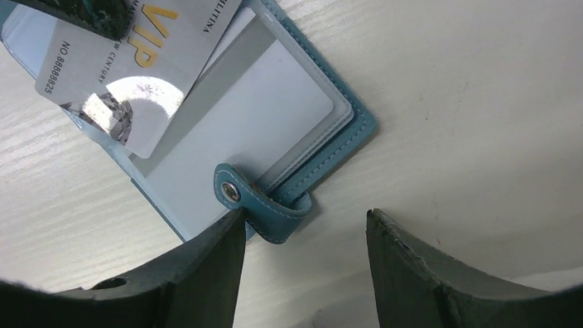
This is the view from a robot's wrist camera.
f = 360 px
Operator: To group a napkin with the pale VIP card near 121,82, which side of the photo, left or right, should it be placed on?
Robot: left
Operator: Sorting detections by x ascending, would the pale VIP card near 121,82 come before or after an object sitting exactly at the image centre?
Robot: before
